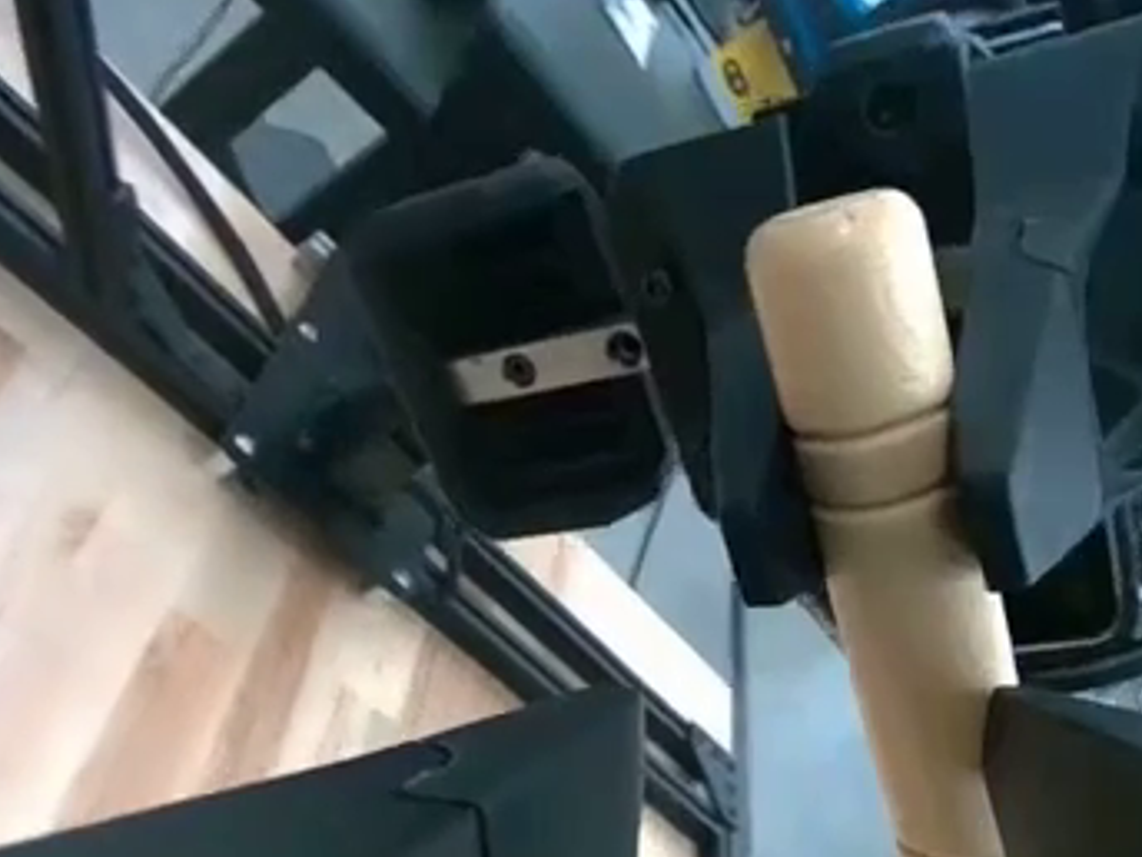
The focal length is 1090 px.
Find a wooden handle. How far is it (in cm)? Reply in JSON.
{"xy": [838, 260], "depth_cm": 9.0}
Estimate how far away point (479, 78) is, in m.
0.805
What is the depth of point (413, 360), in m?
0.174
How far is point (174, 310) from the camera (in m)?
0.520
